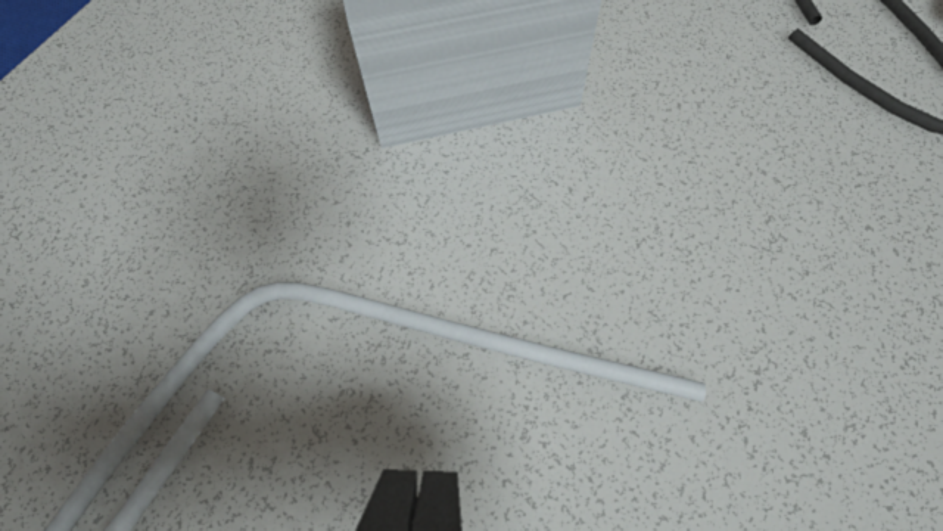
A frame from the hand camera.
In the tool frame, the block at 469,61 is offset from the fingertips by 0.4 inches right, 4.4 inches up and 4.3 inches forward.
The lateral correction needed for the spot at 159,67 is to the left.
To land the fingertips on the spot at 143,74, translate the gripper 5.8 inches left, 4.7 inches up and 6.4 inches forward.
In this camera frame, the fingers aim at the spot at 159,67 once they move up.
The forward distance from the fingertips along the approach axis to the spot at 797,425 is 2.3 inches.
The spot at 797,425 lies to the gripper's right.
Along the tool axis, the spot at 159,67 sits beyond the tool tip by 6.6 inches.
